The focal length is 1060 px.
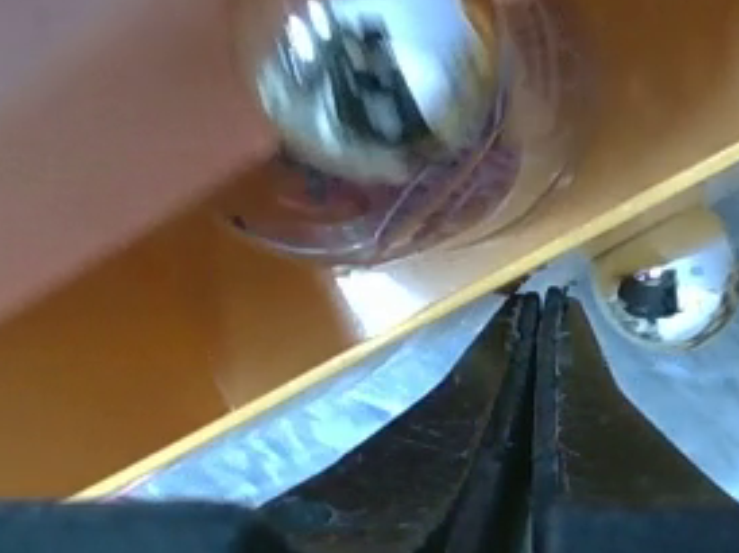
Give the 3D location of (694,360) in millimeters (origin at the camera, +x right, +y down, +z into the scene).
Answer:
(91, 24, 291)

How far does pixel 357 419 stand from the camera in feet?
1.11

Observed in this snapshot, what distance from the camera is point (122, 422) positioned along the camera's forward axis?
0.23 m

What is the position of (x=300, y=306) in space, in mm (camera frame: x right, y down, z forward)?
(-16, 7, 263)

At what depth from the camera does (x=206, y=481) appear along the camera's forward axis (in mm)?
362

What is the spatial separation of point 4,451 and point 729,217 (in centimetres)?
18.5

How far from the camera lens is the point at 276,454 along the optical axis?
0.35 m

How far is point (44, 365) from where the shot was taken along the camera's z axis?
8.57 inches

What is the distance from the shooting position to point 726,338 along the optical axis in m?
0.29

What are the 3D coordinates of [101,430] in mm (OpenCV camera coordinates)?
(-50, 29, 221)

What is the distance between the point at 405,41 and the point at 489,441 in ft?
0.12

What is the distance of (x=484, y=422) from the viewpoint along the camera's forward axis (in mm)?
99

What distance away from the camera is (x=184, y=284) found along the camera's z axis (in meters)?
0.27

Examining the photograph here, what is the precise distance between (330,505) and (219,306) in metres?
0.19

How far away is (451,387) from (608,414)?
0.059ft

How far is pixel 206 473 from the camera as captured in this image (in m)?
0.36
